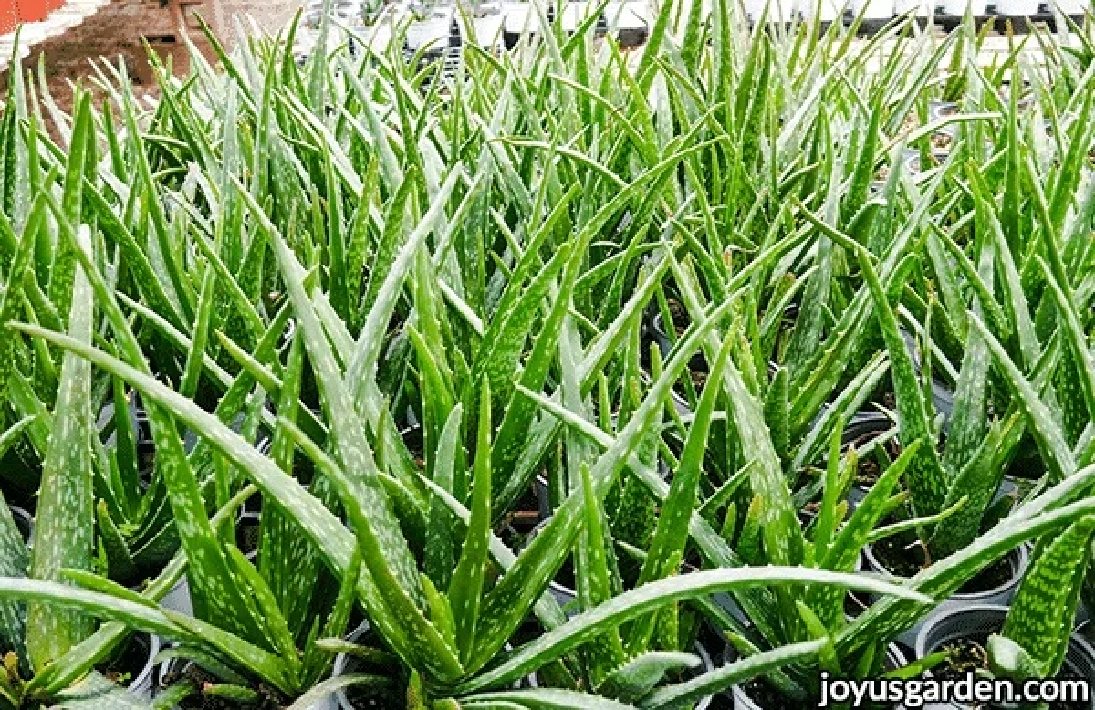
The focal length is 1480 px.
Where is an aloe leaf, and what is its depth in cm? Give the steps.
Position in the image: (659, 599)
Endpoints: (455, 690), (929, 599)
Apparent size = sqrt((929 - 455)^2 + (690 - 599)^2) = 483 px
Physical size: about 28.8 cm
Depth = focal length * physical size / apparent size = 1480 * 28.8 / 483 = 88.2 cm
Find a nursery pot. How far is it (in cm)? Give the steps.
Position in the image: (758, 705)
Endpoints: (730, 692), (906, 659)
Apparent size = sqrt((906 - 730)^2 + (692 - 659)^2) = 179 px
Physical size: about 11.9 cm
Depth = focal length * physical size / apparent size = 1480 * 11.9 / 179 = 98.4 cm
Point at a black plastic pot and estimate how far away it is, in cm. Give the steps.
Position in the image: (962, 595)
Endpoints: (869, 570), (1021, 579)
Apparent size = sqrt((1021 - 869)^2 + (579 - 570)^2) = 152 px
Physical size: about 11.1 cm
Depth = focal length * physical size / apparent size = 1480 * 11.1 / 152 = 108.1 cm
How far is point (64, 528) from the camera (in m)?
0.971
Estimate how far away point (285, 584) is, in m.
0.974
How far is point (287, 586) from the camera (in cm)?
97.5
